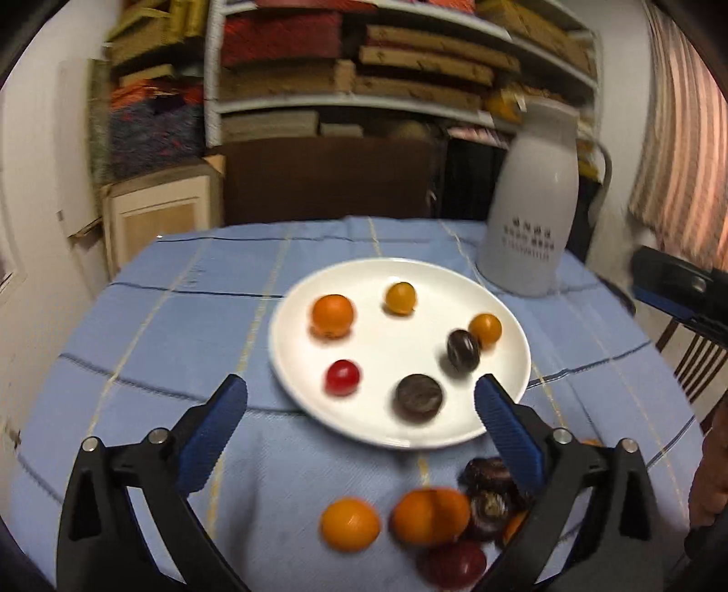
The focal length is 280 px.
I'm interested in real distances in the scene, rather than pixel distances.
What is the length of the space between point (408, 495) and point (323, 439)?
8.6cm

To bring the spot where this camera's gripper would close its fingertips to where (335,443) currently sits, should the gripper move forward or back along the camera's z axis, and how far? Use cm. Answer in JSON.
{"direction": "forward", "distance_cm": 6.6}

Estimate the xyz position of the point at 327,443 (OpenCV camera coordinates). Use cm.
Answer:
(-2.5, 11.2, 19.7)

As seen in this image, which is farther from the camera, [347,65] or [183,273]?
[347,65]

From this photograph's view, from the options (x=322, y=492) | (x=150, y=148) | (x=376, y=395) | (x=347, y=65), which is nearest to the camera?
(x=322, y=492)

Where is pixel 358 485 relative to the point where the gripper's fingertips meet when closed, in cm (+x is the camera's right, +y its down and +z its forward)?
(0.0, 9.8, 3.9)

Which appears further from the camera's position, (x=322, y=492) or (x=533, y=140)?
(x=533, y=140)

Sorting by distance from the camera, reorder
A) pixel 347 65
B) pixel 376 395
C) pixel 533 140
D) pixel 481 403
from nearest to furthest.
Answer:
pixel 481 403 → pixel 376 395 → pixel 533 140 → pixel 347 65

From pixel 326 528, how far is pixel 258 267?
359 mm

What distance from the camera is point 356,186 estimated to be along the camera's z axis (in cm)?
103.9

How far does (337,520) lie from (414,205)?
113.9 centimetres

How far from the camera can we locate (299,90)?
2.673 ft

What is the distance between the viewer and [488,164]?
1003mm

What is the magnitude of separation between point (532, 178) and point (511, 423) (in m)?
0.356

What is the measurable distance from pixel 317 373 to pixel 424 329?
0.129 metres

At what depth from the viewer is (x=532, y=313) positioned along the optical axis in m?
0.347

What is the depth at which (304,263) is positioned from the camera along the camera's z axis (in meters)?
0.418

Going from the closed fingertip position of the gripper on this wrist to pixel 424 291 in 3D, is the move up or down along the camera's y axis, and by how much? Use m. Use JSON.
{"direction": "up", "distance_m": 0.045}

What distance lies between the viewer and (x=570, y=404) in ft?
0.722

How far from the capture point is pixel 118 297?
1.025 feet

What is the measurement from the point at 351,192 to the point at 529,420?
1084 mm

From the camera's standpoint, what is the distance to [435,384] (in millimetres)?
212

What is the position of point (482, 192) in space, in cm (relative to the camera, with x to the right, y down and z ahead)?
(53.2, -46.7, 107.3)

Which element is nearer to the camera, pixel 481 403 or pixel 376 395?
pixel 481 403

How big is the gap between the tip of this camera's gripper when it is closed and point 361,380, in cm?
11.8

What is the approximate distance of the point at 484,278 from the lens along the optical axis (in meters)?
0.416

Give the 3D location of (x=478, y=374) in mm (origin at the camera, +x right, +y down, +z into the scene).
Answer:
(116, 73, 250)
